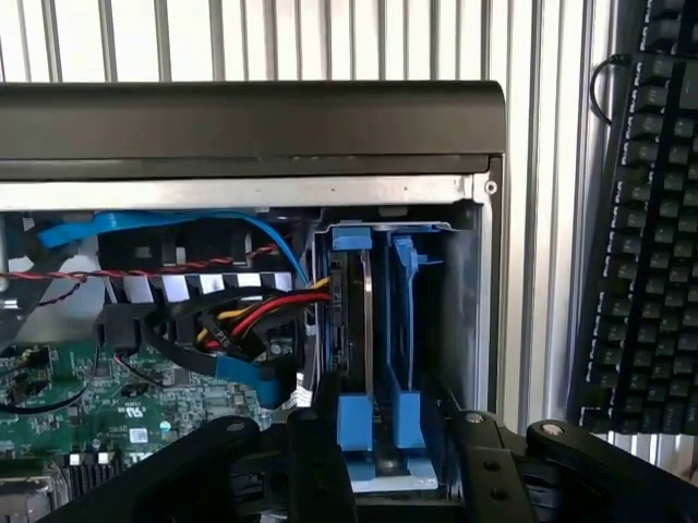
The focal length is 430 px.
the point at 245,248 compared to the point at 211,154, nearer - The point at 211,154.
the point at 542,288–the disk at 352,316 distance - 23 cm.
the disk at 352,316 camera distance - 19 cm.
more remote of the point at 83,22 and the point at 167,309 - The point at 83,22.
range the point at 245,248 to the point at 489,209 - 12 cm.
